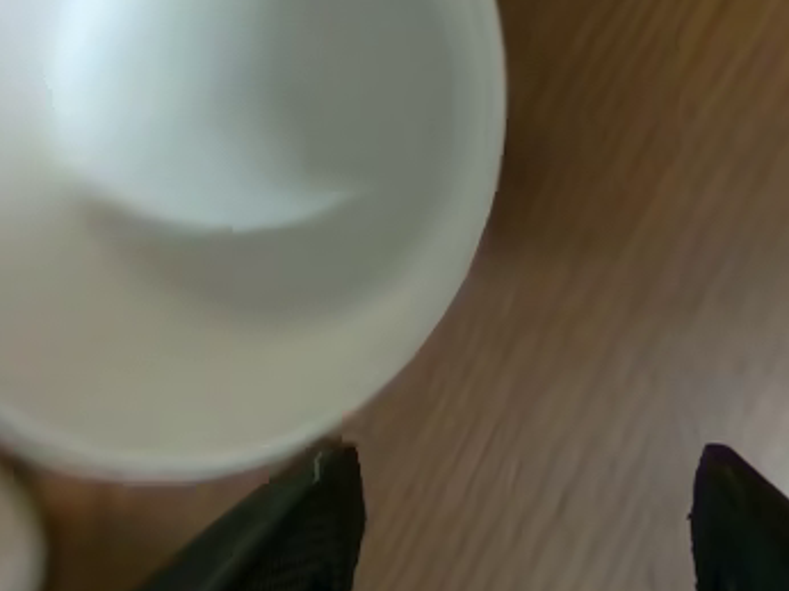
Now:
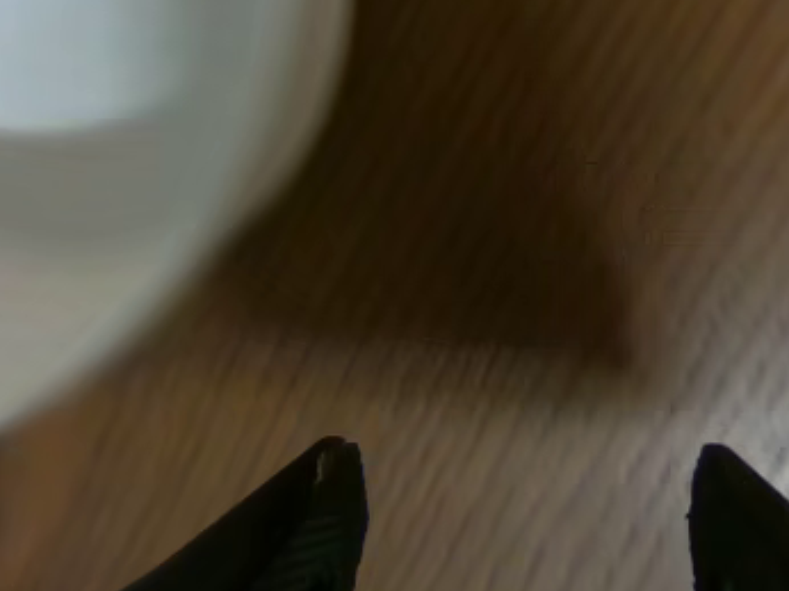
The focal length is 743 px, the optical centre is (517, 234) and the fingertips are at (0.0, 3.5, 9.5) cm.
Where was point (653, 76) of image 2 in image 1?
[638, 66]
